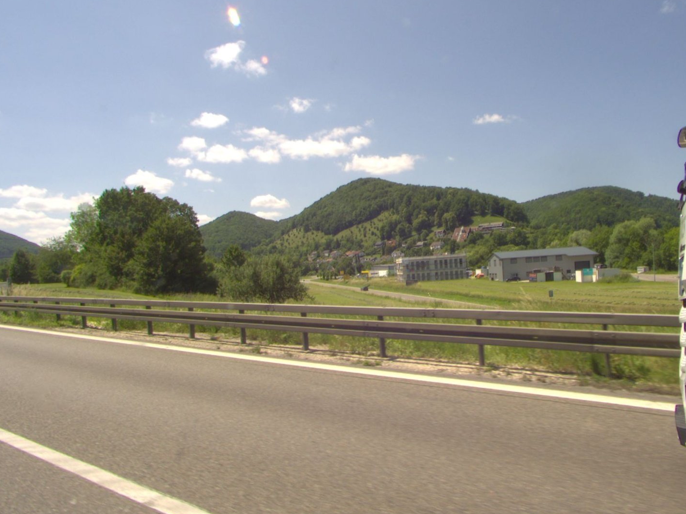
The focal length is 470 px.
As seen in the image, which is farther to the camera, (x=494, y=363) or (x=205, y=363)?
(x=205, y=363)

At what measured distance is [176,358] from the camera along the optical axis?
9593mm

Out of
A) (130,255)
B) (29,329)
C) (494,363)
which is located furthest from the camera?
(130,255)

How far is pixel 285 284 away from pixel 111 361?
49.6m

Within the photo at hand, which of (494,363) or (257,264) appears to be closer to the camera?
(494,363)

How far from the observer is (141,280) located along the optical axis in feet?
204

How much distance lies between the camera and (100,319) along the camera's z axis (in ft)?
58.8

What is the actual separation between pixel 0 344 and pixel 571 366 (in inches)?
507

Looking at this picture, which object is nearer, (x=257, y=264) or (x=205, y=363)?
(x=205, y=363)

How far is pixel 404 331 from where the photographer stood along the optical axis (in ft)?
28.0

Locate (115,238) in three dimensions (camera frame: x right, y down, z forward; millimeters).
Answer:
(-34283, -2661, 74640)

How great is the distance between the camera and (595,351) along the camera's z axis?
6504 mm

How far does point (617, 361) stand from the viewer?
23.2 ft

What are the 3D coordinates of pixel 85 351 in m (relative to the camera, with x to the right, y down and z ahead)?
(-5.57, 1.99, 10.65)

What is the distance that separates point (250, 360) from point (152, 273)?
5747 centimetres

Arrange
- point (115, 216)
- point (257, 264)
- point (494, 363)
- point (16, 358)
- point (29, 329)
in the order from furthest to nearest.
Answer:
point (115, 216)
point (257, 264)
point (29, 329)
point (16, 358)
point (494, 363)

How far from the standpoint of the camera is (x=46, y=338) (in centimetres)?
1319

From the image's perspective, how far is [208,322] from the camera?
38.8ft

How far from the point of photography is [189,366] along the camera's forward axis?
28.3 feet

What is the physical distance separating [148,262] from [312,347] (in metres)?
56.3

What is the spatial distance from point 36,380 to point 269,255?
174 ft

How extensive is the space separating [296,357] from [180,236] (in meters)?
56.4

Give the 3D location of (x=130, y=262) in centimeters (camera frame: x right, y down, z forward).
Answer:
(-2763, 71, 6416)
